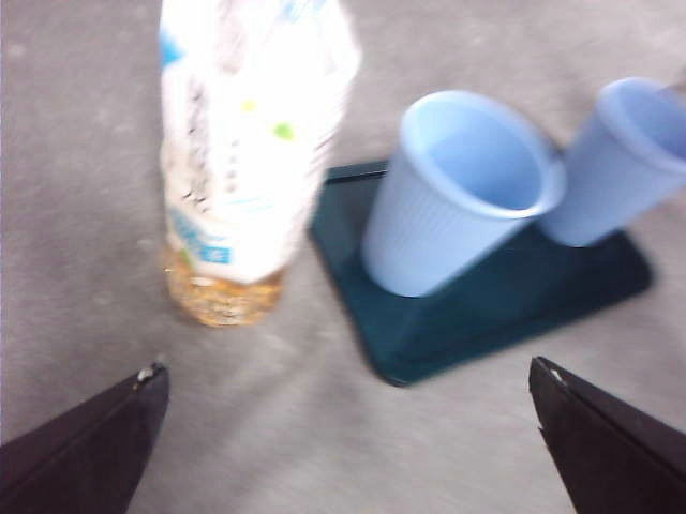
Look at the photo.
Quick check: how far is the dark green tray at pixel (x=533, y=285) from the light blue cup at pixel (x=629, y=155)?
106 millimetres or so.
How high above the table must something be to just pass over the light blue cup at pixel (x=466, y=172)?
Its top is 109 millimetres up.
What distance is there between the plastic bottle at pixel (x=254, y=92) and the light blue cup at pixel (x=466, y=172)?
That's roughly 185 millimetres.
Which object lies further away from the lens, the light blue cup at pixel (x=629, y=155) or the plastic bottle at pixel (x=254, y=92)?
The light blue cup is farther.
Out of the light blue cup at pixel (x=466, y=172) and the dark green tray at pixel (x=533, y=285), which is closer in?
The nearer one is the light blue cup.
